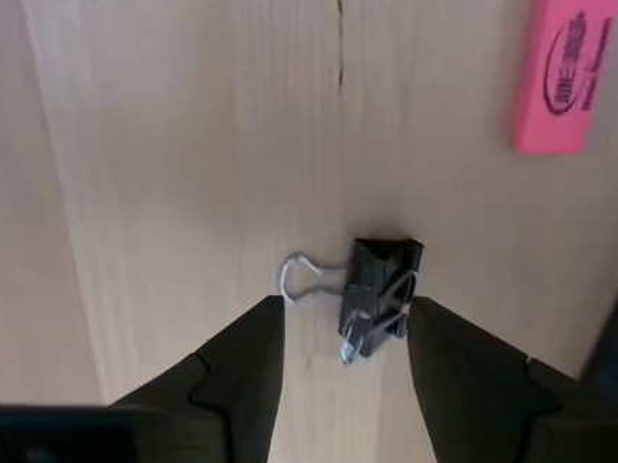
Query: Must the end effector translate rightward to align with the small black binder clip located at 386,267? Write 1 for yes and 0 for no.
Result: 1
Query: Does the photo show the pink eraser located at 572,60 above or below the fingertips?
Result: above
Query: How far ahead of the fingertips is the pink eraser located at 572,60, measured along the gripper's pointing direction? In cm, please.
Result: 3.4 centimetres
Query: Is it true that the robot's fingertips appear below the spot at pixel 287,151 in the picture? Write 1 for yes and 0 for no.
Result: 1
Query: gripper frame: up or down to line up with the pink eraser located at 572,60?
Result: up
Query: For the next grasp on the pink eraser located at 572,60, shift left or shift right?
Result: right
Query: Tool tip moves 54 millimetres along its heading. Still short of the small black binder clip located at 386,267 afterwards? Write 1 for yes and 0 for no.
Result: 0
